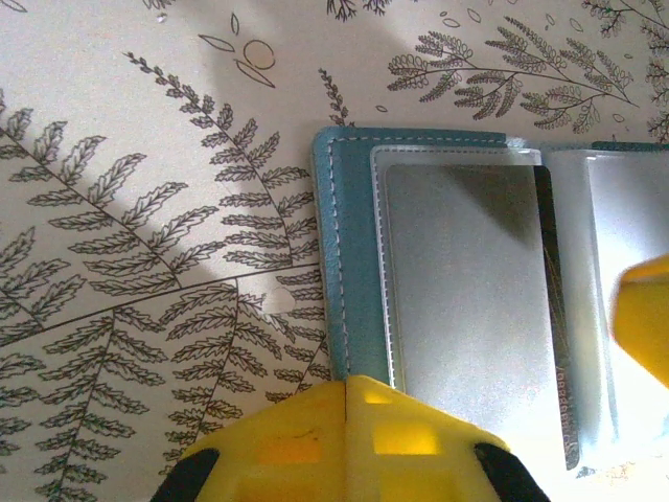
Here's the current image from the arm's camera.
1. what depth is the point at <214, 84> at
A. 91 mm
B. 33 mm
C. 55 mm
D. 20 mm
A.
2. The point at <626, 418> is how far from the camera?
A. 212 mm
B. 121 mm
B.
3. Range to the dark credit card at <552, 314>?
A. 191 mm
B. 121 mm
B.
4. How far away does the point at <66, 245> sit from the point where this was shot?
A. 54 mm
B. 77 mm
B.
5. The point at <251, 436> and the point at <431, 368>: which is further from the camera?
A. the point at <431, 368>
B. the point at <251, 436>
A.
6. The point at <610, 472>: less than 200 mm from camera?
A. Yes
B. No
A.
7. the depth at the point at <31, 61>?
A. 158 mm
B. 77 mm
B.
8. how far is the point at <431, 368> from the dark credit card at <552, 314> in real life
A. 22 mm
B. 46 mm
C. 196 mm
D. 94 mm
B.
